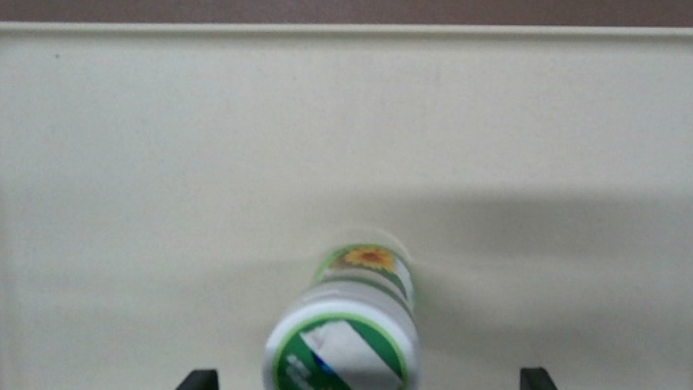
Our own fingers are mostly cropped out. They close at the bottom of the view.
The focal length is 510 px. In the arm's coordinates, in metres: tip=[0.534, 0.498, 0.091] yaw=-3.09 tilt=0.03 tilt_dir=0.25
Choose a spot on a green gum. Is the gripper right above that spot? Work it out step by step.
Green gum: at (343, 372)
Where the gripper would land: (372, 372)
Gap right in the image ≈ -0.007 m
Gap up in the image ≈ 0.005 m
Image right, in the arm's axes = (cos(yaw), sin(yaw)) = (cos(-3.09), sin(-3.09)) = (-0.999, -0.052)
Image up, in the arm's axes = (-sin(yaw), cos(yaw)) = (0.052, -0.999)
Move = gap right × image right + gap up × image up = -0.007 × (-0.999, -0.052) + 0.005 × (0.052, -0.999) = (0.007, -0.005) m
Target = tip + move = (0.534, 0.498) + (0.007, -0.005) = (0.541, 0.493) m
Length of the move = √(0.007² + (-0.005)²) = 0.009 m
Lined up (within 0.02 m)? 0.009 < 0.02, so yes
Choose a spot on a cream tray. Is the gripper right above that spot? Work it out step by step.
Cream tray: at (571, 143)
Where the gripper would land: (372, 372)
Gap right in the image ≈ 0.087 m
Gap up in the image ≈ 0.065 m
Image right, in the arm's axes = (cos(yaw), sin(yaw)) = (cos(-3.09), sin(-3.09)) = (-0.999, -0.052)
Image up, in the arm's axes = (-sin(yaw), cos(yaw)) = (0.052, -0.999)
Move = gap right × image right + gap up × image up = 0.087 × (-0.999, -0.052) + 0.065 × (0.052, -0.999) = (-0.084, -0.069) m
Target = tip + move = (0.534, 0.498) + (-0.084, -0.069) = (0.450, 0.429) m
Length of the move = √((-0.084)² + (-0.069)²) = 0.109 m
Lined up (within 0.02 m)? 0.109 ≥ 0.02, so no
